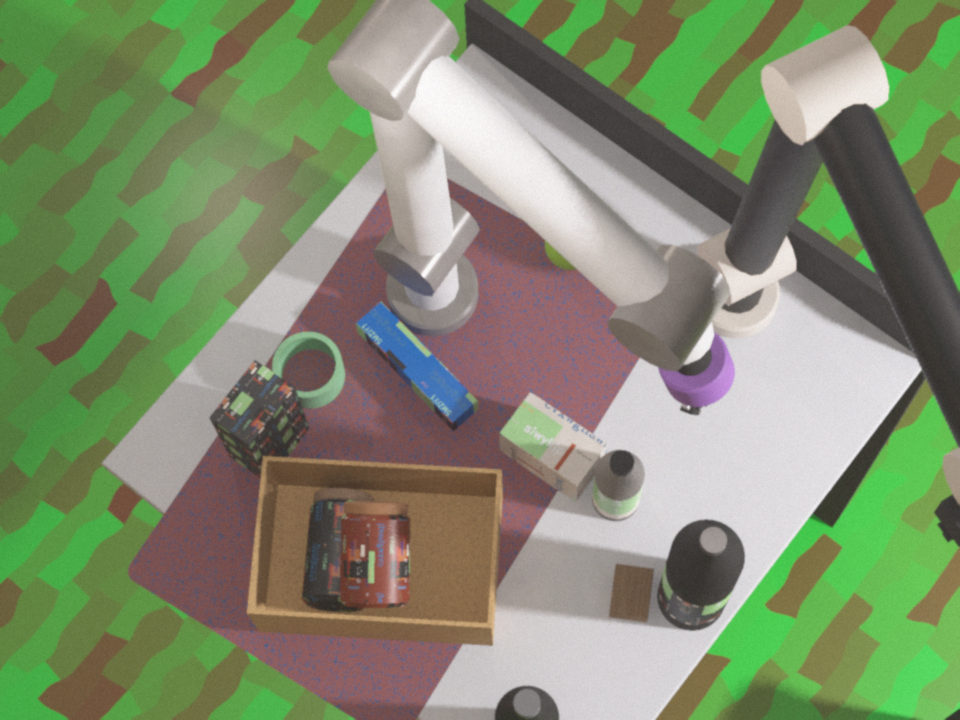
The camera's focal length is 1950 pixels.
Report the point-to-point distance between the surface at (393, 325) and the surface at (360, 111). A rough figure will do. Answer: about 4 feet
What's the 3D distance the surface at (529, 450) to the surface at (706, 107)? A rough figure will do. Answer: about 5 feet
the depth at the box near (552, 446)? A rough figure will do. Answer: about 8 feet
